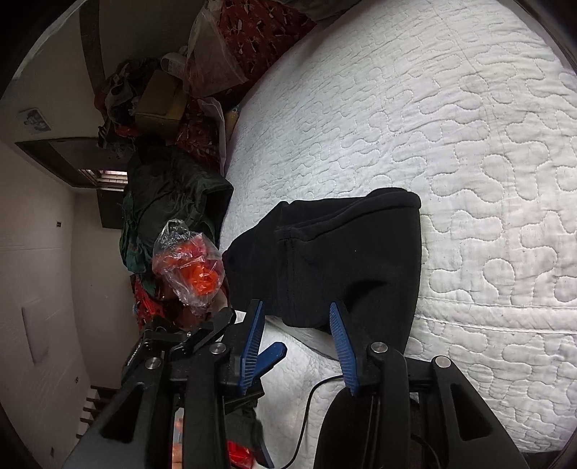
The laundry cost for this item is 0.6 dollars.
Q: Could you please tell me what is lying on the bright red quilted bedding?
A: The bedding is white; dark clothing lies there.
Q: Which is the more distant of the point at 343,260 and the cardboard box at 159,101?
A: the cardboard box
Q: Who's farther from the camera here, point 311,138 or point 409,354?
A: point 311,138
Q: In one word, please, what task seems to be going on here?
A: Folding
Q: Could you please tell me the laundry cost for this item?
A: The laundry cost for this item is 0.6 dollars.
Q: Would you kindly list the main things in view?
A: Bed, dark clothing, plastic bags, box, gripper fingers.
Q: Which of point 424,217 and point 286,67 is at the greater distance from the camera?
A: point 286,67
Q: What depth would a depth sensor at the camera report for point 232,389? A rough figure will do. Write numbers in words.
A: six centimetres
